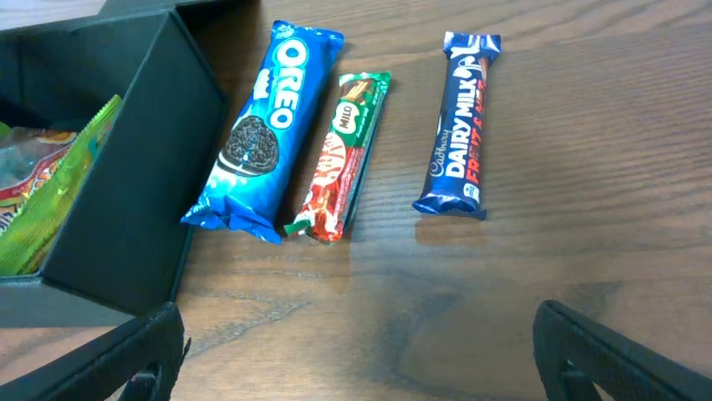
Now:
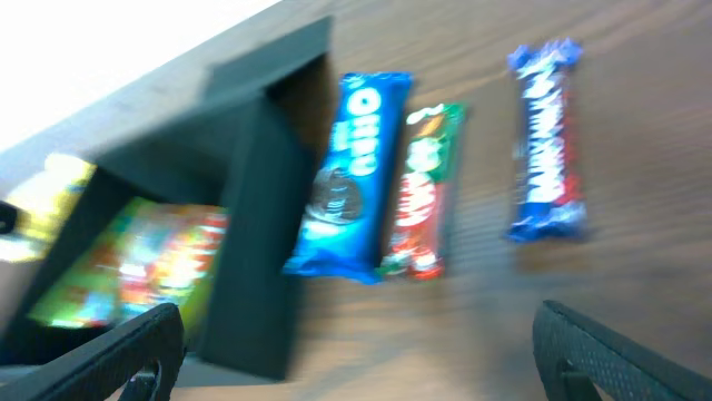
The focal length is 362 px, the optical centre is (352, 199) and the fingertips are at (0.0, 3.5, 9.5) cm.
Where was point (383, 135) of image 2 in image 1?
[306, 91]
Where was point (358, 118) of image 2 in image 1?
[283, 68]
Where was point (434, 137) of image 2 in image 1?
[358, 101]
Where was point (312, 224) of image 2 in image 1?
[221, 171]
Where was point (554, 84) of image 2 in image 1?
[479, 69]
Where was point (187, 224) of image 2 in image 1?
[61, 152]
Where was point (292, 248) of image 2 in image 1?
[197, 196]
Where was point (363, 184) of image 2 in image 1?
[278, 136]
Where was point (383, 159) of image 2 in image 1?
[302, 116]
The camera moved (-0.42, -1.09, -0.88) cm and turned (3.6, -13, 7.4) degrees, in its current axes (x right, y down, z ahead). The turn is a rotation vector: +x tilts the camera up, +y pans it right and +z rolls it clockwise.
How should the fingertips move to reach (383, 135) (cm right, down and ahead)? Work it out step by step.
Match in image 1: (306, 91)
Lens distortion: small
With the camera's turn undone = (306, 91) rotated by (-3.6, 13, -7.4) degrees = (377, 117)
Disparity in y = 117 - 135 = -18 px
Pixels from centre = 117 - 199 = -82 px
Depth = (focal length · move down - pixels from centre · move ahead) / disparity = (362 · (-1.09) - (-82) · (-0.88)) / (-18) = (-394.58 - 72.16) / (-18) = -466.74 / (-18) = 25.9 cm
Right of the camera = (x - centre x) · depth / focal length = (383 - 352) · 25.9 / 362 = 2.2 cm
Down from the camera = (y - centre y) · depth / focal length = (135 - 199) · 25.9 / 362 = -4.6 cm
Offset = (right, down, depth) - fingertips = (2.2, -4.6, 25.9) - (0.0, 3.5, 9.5) = (2.2, -8.1, 16.4) cm
Between the fingers? no
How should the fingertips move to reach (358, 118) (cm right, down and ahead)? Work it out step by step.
Match in image 1: (283, 68)
Lens distortion: small
With the camera's turn undone = (283, 68) rotated by (-3.6, 13, -7.4) degrees = (352, 100)
Disparity in y = 100 - 118 = -18 px
Pixels from centre = 100 - 199 = -99 px
Depth = (focal length · move down - pixels from centre · move ahead) / disparity = (362 · (-1.09) - (-99) · (-0.88)) / (-18) = (-394.58 - 87.12) / (-18) = -481.7 / (-18) = 26.8 cm
Right of the camera = (x - centre x) · depth / focal length = (358 - 352) · 26.8 / 362 = 0.4 cm
Down from the camera = (y - centre y) · depth / focal length = (118 - 199) · 26.8 / 362 = -6.0 cm
Offset = (right, down, depth) - fingertips = (0.4, -6.0, 26.8) - (0.0, 3.5, 9.5) = (0.4, -9.5, 17.3) cm
Between the fingers? no
